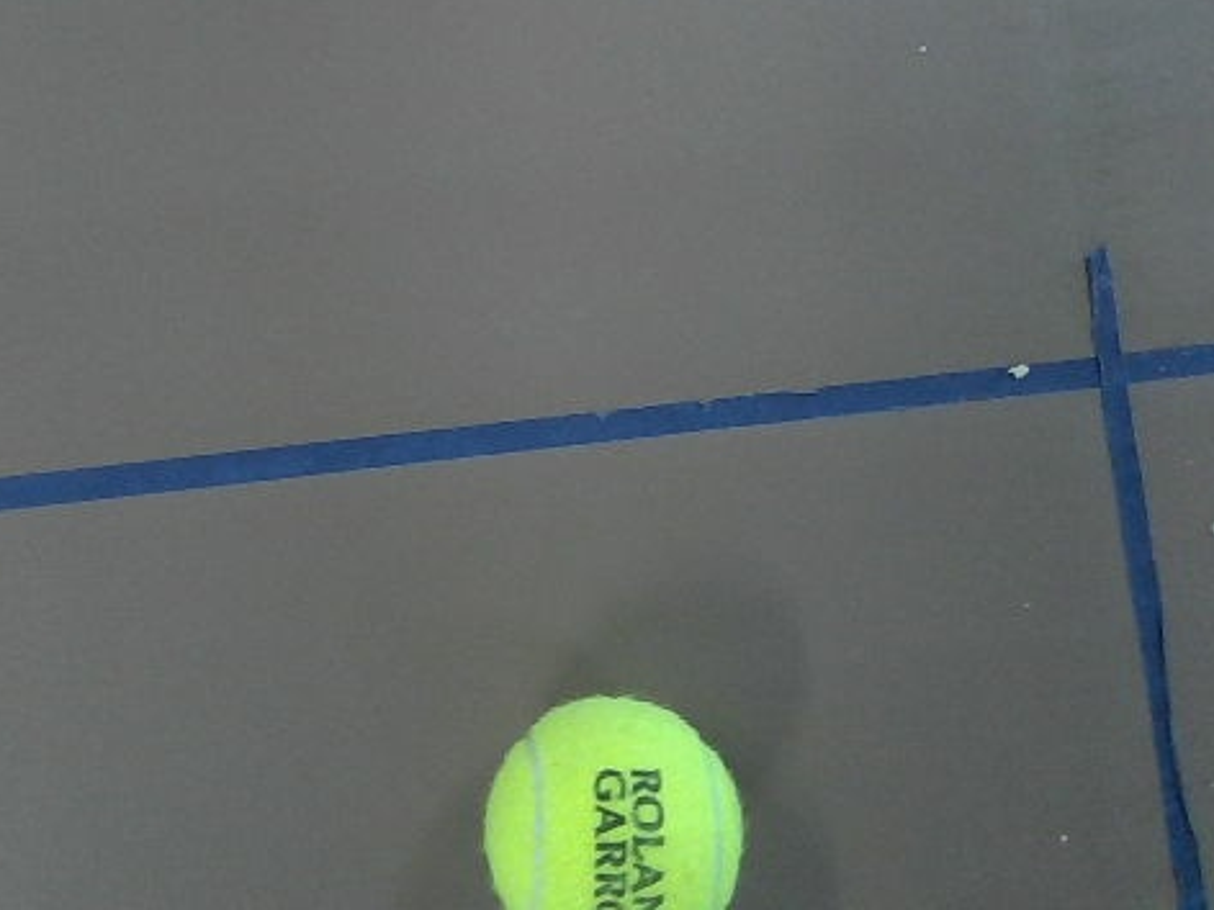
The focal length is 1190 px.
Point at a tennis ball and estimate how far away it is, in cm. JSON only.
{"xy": [610, 800], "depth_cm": 30.1}
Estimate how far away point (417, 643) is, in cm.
36.3
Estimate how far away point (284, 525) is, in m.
0.364
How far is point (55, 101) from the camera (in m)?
0.374
